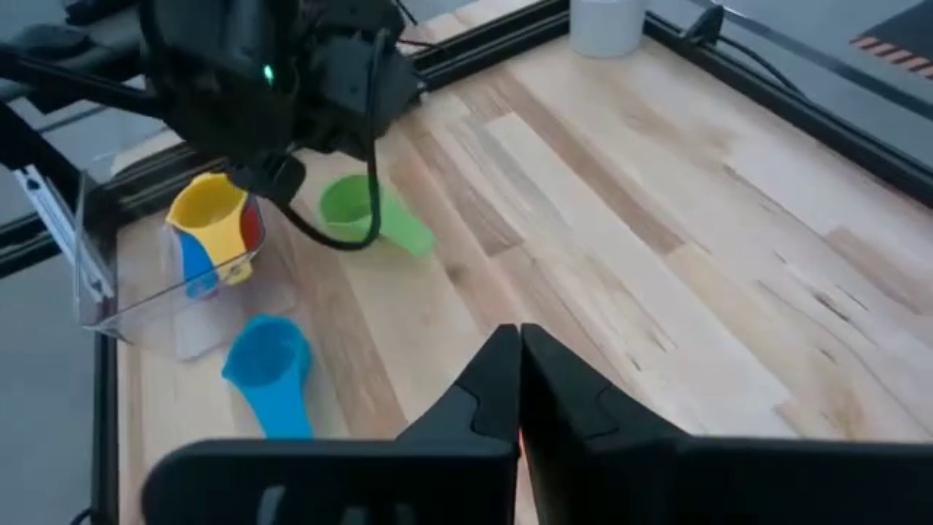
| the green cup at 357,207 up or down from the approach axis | Down. |
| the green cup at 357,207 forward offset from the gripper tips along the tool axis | 39.5 cm. |
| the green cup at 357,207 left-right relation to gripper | Left. |
